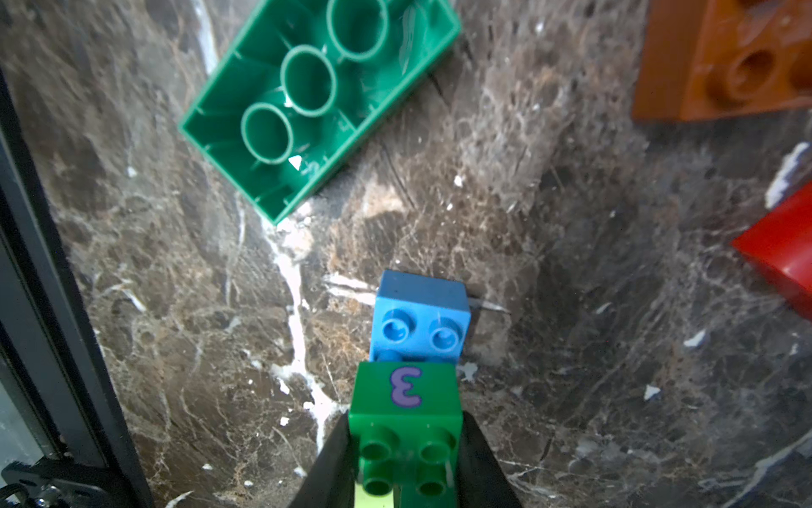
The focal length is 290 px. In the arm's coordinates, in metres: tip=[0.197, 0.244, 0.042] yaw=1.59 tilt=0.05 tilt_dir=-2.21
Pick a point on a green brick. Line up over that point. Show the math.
Green brick: pixel (406, 396)
Going straight down, the gripper lands at: (404, 423)
Offset right in the image: about 0.000 m
Offset up in the image: about 0.020 m
Image right, in the arm's axes = (cos(yaw), sin(yaw)) = (cos(1.59), sin(1.59)) = (-0.019, 1.000)
Image up, in the arm's axes = (-sin(yaw), cos(yaw)) = (-1.000, -0.019)
Move = offset right * image right + offset up * image up = 0.000 * (-0.019, 1.000) + 0.020 * (-1.000, -0.019) = (-0.020, 0.000) m
New position = tip + move = (0.197, 0.244) + (-0.020, 0.000) = (0.177, 0.244) m
Distance to move = sqrt((-0.020)^2 + 0.000^2) = 0.02000 m
Lined up before the move (within 0.02 m)? 0.02000 >= 0.02, so no
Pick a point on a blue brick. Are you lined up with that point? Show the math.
Blue brick: pixel (420, 316)
Going straight down, the gripper lands at: (404, 423)
Offset right in the image: about 0.005 m
Offset up in the image: about 0.032 m
Image right, in the arm's axes = (cos(yaw), sin(yaw)) = (cos(1.59), sin(1.59)) = (-0.019, 1.000)
Image up, in the arm's axes = (-sin(yaw), cos(yaw)) = (-1.000, -0.019)
Move = offset right * image right + offset up * image up = 0.005 * (-0.019, 1.000) + 0.032 * (-1.000, -0.019) = (-0.032, 0.004) m
New position = tip + move = (0.197, 0.244) + (-0.032, 0.004) = (0.165, 0.248) m
Distance to move = sqrt((-0.032)^2 + 0.004^2) = 0.032 m
Lined up (within 0.02 m)? 0.032 >= 0.02, so no
